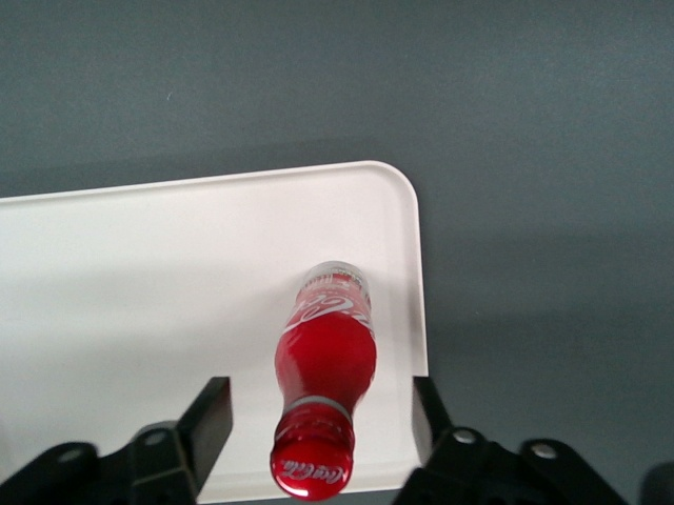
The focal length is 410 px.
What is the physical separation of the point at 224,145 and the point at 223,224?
56 mm

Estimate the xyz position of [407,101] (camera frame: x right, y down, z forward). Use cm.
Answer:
(4.5, -10.5, 28.1)

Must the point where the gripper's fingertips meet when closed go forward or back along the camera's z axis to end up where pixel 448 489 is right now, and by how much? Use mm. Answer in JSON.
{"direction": "back", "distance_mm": 79}

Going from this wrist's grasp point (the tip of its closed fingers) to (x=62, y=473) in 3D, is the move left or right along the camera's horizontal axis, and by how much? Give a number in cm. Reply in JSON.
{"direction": "left", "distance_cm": 5.4}

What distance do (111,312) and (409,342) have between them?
0.751 feet

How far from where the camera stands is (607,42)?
27.3 centimetres

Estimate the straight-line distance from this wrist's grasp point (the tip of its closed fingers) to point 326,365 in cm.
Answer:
1.1

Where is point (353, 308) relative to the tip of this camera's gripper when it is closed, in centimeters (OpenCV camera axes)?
(1.6, -2.4, 5.6)

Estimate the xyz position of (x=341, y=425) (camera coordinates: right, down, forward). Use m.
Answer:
(0.000, 0.057, 0.135)

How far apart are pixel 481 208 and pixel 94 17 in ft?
0.978

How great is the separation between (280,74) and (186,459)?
245 mm

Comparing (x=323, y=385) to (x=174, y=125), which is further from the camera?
(x=174, y=125)

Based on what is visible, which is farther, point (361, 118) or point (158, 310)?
point (158, 310)

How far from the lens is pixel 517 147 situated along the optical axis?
0.939 feet

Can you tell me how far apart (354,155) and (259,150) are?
0.220 ft

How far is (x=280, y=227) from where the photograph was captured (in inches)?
11.63

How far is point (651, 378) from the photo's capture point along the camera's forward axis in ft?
1.044

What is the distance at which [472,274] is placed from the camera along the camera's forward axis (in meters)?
0.304

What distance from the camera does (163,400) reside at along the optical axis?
0.321 meters

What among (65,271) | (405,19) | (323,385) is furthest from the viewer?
(65,271)

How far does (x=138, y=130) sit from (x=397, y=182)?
0.613 feet

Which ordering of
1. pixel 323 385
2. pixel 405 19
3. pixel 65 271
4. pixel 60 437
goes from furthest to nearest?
1. pixel 60 437
2. pixel 65 271
3. pixel 405 19
4. pixel 323 385

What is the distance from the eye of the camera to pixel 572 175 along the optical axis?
29.0 centimetres

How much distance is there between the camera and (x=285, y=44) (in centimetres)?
27.4

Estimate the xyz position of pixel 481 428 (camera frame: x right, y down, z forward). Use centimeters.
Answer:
(11.3, 14.2, 32.6)

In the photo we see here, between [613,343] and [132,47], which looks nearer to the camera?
[132,47]

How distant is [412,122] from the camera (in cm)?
28.3
